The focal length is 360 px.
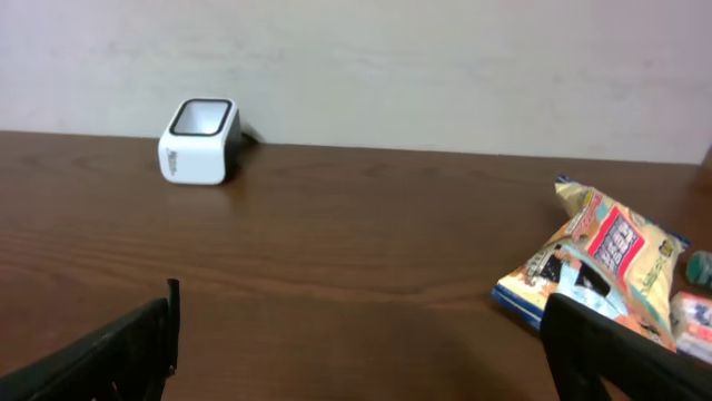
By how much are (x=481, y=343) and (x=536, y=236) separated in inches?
6.81

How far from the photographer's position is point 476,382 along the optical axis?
0.258m

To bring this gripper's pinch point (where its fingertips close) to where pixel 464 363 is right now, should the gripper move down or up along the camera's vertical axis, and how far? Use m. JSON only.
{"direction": "down", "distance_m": 0.089}

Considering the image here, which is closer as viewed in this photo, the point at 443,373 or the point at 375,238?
the point at 443,373

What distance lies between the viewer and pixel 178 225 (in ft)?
1.355

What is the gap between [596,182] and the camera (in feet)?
1.664

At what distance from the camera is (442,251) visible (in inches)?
15.01

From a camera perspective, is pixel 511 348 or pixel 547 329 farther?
pixel 511 348

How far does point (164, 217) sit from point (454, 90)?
421 millimetres

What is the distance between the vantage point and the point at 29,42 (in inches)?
21.74

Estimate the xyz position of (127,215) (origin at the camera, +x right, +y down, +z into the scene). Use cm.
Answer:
(-26.8, 2.0, 42.6)

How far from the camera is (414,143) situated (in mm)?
564

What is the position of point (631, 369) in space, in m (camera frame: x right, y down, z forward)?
(0.051, 0.031, 0.066)

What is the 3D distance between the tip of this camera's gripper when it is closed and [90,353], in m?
0.057

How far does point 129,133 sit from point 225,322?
1.529 feet

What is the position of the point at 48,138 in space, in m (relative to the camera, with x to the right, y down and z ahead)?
(-0.523, -0.103, 0.614)

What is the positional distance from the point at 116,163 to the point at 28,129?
244 millimetres

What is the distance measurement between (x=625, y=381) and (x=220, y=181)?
466 mm

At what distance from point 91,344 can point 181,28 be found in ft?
1.843

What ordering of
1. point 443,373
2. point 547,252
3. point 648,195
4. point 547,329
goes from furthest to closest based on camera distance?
point 648,195 > point 547,252 > point 443,373 > point 547,329

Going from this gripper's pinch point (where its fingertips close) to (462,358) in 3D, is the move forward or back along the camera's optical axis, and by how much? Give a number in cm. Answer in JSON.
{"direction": "forward", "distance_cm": 18.0}

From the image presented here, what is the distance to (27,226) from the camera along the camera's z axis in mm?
405

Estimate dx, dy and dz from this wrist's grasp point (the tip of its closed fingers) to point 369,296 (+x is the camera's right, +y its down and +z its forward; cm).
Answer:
(1.6, 5.4, 23.2)

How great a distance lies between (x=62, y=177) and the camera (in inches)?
19.70

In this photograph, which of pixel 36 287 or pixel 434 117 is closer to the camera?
pixel 36 287

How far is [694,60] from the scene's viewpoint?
0.465m

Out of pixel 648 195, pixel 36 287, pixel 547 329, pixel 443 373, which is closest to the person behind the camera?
pixel 547 329
